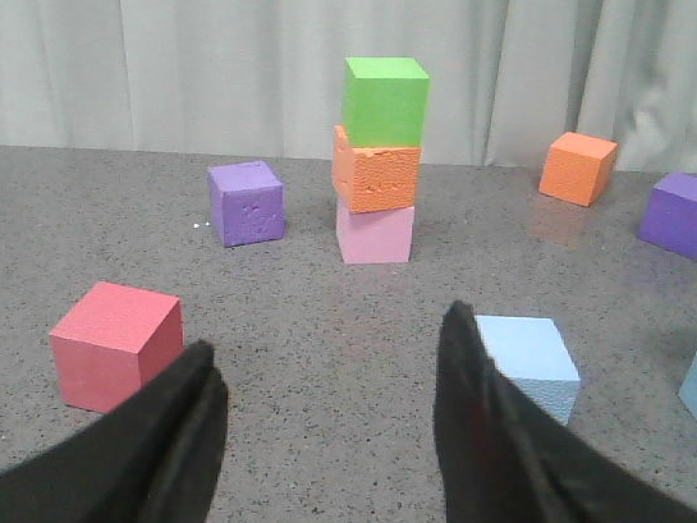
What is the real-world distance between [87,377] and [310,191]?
37.2 centimetres

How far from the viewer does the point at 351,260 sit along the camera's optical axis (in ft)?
1.95

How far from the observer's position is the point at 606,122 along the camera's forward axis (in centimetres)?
78.2

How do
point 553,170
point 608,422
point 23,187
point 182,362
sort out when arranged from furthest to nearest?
point 553,170
point 23,187
point 608,422
point 182,362

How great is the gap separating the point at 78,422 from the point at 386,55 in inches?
20.29

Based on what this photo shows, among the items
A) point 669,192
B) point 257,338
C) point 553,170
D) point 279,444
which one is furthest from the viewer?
point 553,170

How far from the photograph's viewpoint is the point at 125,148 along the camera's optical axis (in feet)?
2.56

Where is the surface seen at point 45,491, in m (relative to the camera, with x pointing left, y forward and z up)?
(0.033, 0.069, -0.025)

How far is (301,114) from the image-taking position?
0.77 metres

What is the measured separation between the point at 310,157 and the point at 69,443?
736 mm

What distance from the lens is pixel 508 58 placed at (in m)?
0.72

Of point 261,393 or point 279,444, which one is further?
point 261,393

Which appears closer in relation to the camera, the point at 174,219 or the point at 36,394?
the point at 36,394

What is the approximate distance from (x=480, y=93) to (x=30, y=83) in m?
0.53

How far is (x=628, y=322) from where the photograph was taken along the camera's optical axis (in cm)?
54.2

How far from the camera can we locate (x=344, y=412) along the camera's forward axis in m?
0.43

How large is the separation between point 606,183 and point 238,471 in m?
0.60

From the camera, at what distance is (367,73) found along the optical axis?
0.51m

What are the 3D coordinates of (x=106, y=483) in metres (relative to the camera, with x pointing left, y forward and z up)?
(0.027, 0.071, -0.025)

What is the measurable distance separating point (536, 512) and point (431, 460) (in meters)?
0.34

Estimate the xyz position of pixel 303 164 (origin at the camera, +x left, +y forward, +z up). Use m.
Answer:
(0.056, 0.779, 0.121)

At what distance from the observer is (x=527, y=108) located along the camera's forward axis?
76.4 cm

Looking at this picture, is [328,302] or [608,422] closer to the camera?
[608,422]
